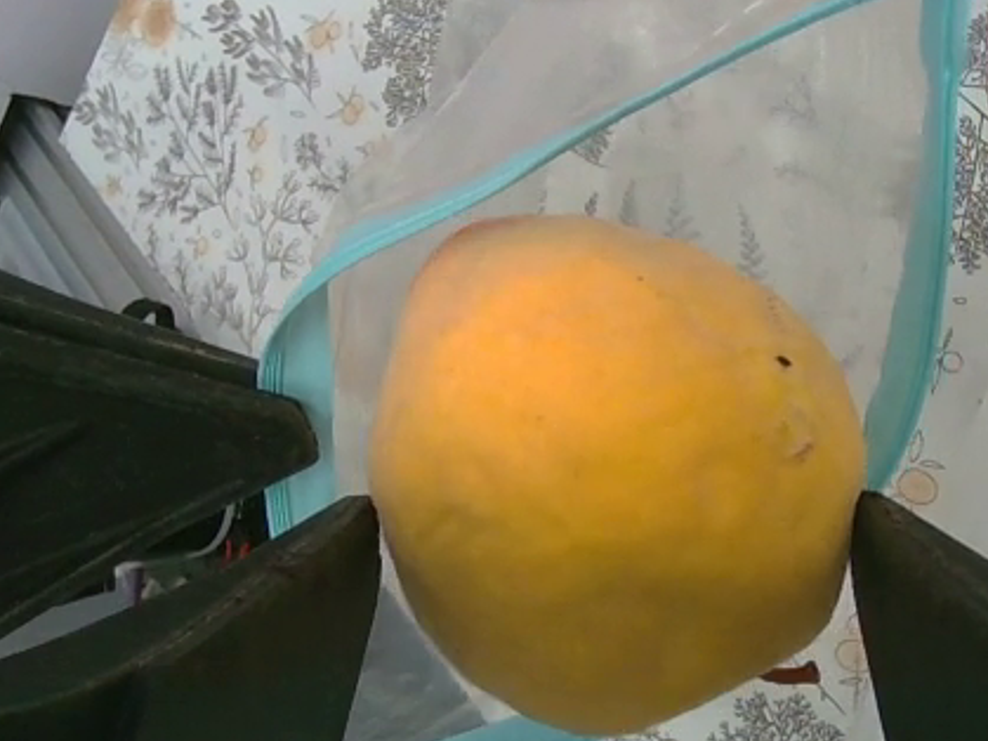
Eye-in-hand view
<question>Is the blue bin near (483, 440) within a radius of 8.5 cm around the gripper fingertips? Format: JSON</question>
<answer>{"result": null}</answer>
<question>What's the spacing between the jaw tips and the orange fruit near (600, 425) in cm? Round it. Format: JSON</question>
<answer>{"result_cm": 3}</answer>
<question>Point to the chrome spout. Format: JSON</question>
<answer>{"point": null}</answer>
